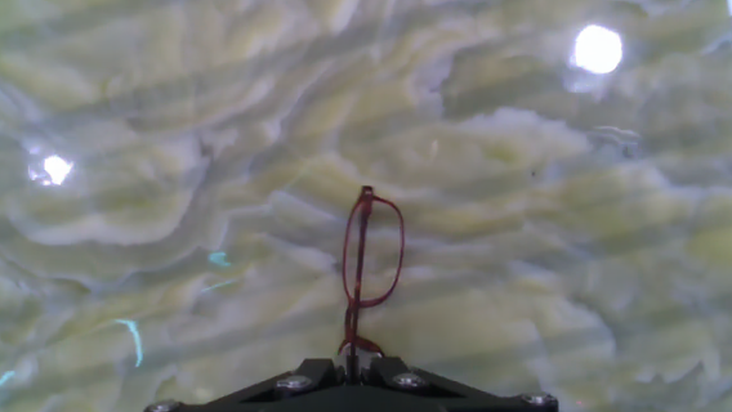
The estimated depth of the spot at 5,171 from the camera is 27.0 cm.
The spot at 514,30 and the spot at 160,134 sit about 16.3 cm from each other.
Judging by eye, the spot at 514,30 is 25.0 cm from the camera.
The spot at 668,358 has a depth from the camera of 27.1 cm.
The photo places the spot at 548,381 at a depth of 27.5 cm.
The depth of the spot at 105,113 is 26.3 cm.
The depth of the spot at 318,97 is 25.8 cm.
